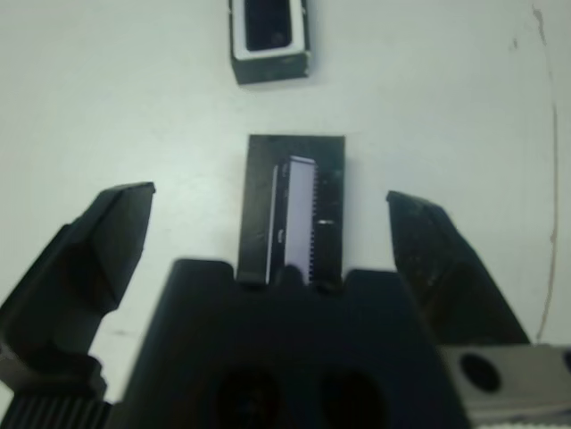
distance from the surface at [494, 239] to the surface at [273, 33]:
19 centimeters
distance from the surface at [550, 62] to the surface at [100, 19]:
35 centimeters
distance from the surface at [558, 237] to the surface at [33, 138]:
39 centimeters
